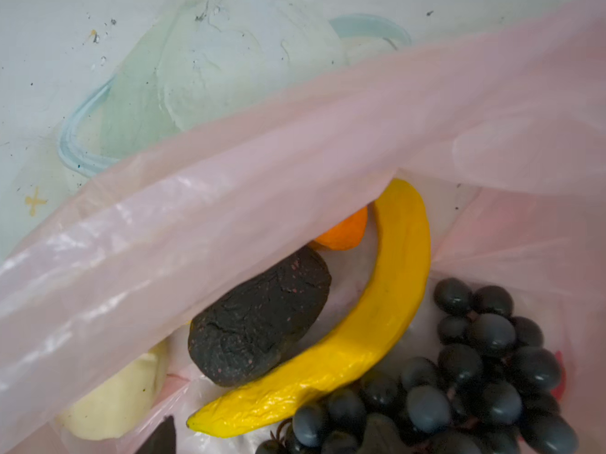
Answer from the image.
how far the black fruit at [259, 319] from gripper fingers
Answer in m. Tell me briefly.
0.064 meters, roughly.
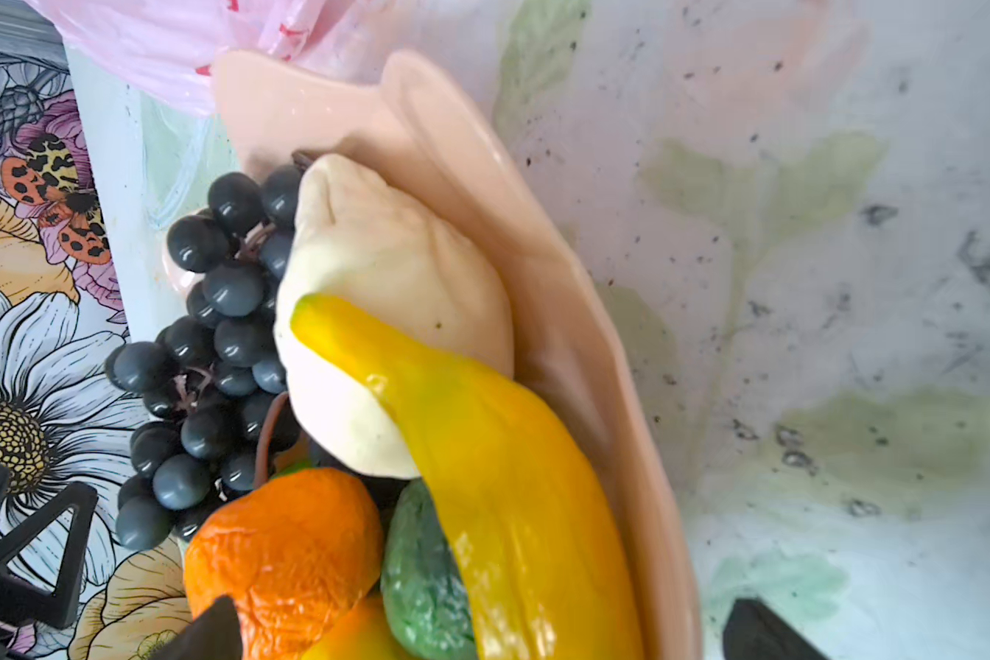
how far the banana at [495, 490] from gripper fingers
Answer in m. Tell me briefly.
0.026 meters, roughly.
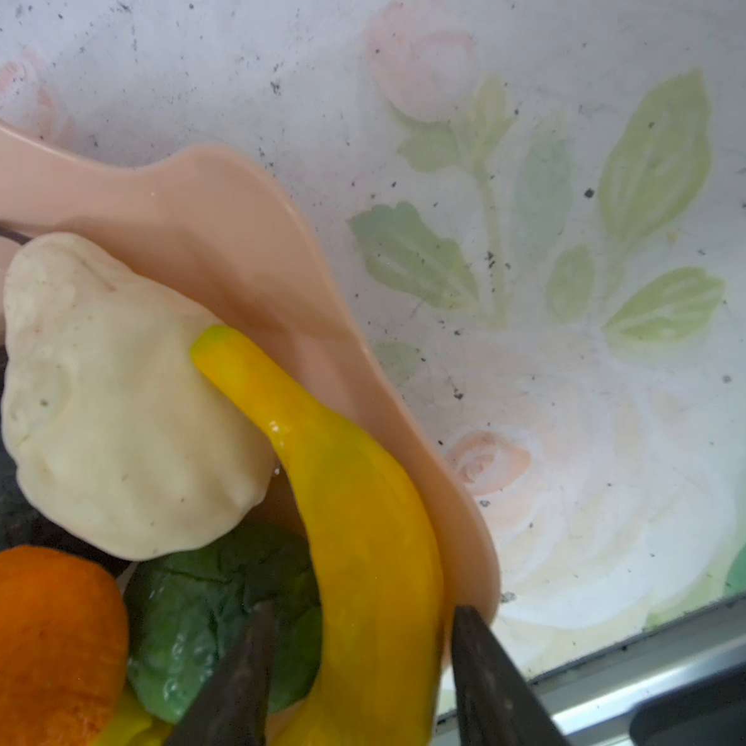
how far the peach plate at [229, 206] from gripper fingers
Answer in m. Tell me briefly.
0.096 meters, roughly.
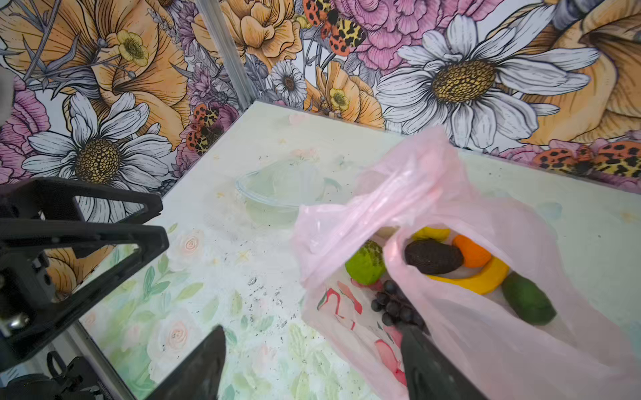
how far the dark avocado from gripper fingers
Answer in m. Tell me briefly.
0.335 meters, roughly.
